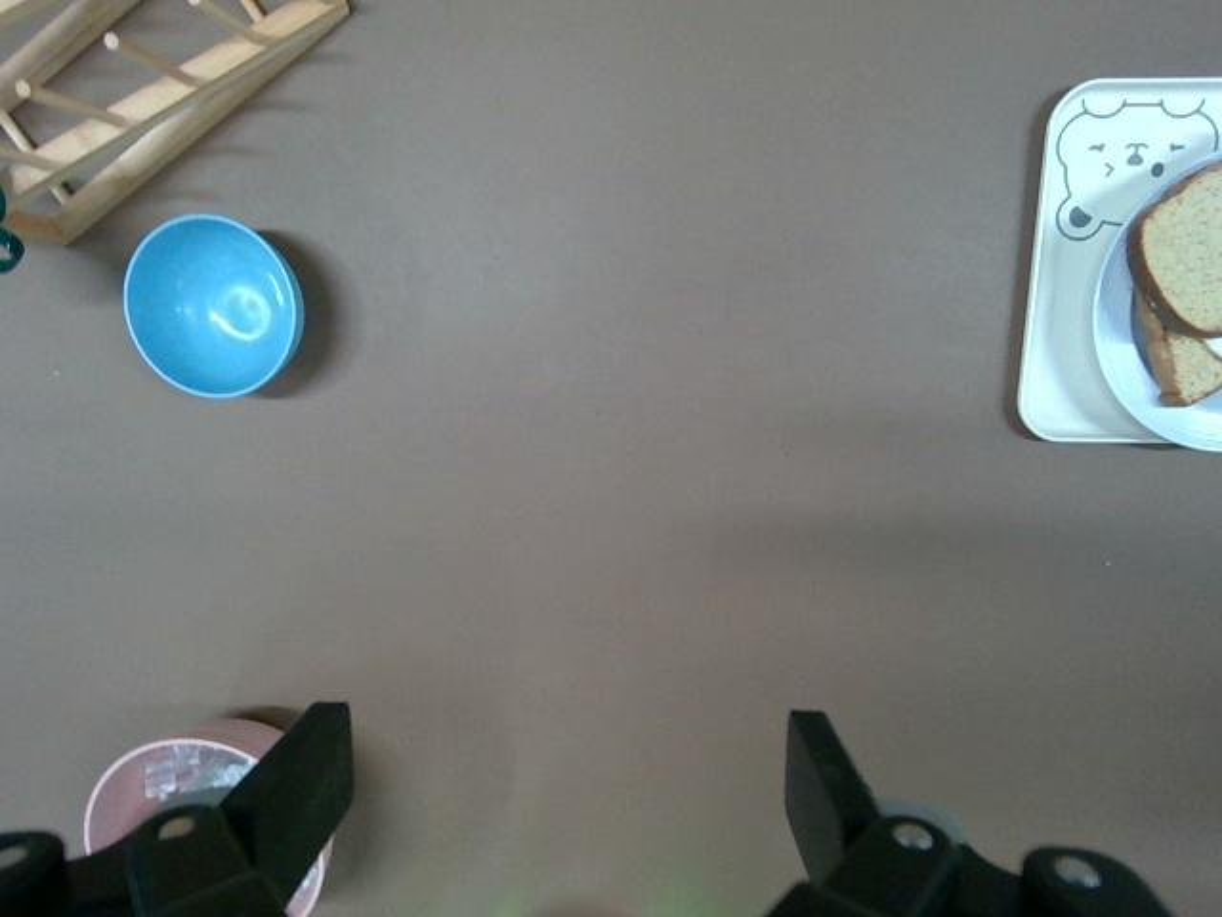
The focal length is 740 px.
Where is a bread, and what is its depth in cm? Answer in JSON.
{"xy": [1177, 230], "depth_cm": 50.0}
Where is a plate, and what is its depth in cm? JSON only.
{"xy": [1194, 425], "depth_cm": 56.4}
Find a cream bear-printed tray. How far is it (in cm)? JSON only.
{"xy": [1121, 138], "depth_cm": 55.2}
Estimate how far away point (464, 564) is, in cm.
63.7
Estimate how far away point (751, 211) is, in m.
0.575
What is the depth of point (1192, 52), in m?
0.541
